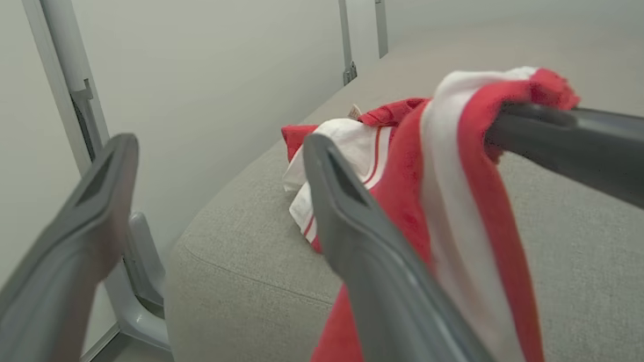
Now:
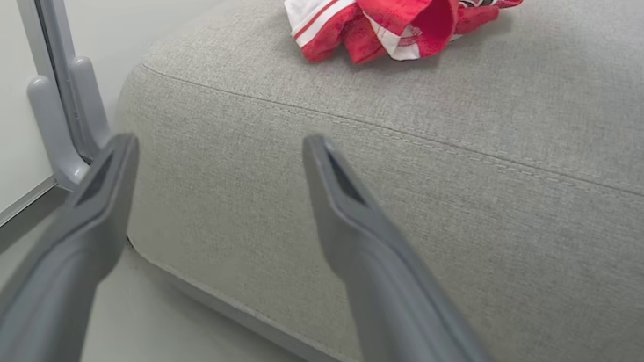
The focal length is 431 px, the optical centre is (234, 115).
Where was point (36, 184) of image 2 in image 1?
[102, 332]
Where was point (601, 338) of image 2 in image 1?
out of view
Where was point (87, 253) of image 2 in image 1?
on the gripper
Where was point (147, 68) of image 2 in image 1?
[187, 250]
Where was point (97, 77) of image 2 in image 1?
[151, 226]
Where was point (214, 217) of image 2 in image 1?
out of view
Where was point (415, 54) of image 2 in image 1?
hidden
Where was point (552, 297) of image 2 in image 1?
out of view
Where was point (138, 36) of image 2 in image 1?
[183, 183]
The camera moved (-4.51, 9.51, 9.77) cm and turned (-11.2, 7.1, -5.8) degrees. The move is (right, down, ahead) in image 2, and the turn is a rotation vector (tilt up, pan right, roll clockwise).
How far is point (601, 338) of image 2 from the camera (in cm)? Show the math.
Match in image 1: out of view, so can't triangulate
Depth by eye ≈ 23.7 cm
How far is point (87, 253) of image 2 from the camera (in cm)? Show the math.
Match in image 1: it moves with the camera, so can't triangulate
Depth by eye ≈ 7.5 cm
